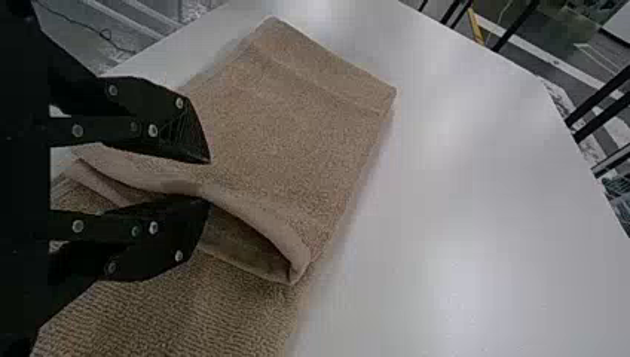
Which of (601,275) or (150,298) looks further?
(601,275)

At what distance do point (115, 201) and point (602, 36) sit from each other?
9148 millimetres

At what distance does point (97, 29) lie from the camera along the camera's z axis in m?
1.59

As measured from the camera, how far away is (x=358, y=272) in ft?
0.75

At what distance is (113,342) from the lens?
15.1cm

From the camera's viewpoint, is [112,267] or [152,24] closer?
[112,267]

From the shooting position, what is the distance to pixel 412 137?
0.37 meters

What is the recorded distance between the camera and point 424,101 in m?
0.43

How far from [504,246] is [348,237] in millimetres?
167

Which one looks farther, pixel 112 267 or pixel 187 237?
pixel 187 237

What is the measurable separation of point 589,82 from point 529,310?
5.85 meters

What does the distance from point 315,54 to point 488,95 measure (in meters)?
0.33

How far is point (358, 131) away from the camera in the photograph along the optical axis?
32.1cm

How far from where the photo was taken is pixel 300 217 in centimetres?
23.1

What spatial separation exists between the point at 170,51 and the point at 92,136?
0.23 metres

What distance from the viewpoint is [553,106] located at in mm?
630

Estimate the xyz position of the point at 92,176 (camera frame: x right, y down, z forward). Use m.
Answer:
(-0.145, -0.001, 0.204)

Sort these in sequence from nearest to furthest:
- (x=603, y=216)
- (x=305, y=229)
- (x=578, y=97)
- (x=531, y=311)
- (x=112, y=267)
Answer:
(x=112, y=267) → (x=305, y=229) → (x=531, y=311) → (x=603, y=216) → (x=578, y=97)

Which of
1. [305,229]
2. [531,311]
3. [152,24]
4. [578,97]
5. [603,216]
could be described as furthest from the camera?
[578,97]

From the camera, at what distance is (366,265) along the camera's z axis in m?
0.23

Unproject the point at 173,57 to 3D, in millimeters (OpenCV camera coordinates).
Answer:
(-139, -113, 304)

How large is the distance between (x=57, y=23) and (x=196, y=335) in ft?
6.45

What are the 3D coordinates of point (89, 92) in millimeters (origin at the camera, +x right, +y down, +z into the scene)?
(-83, -30, 115)
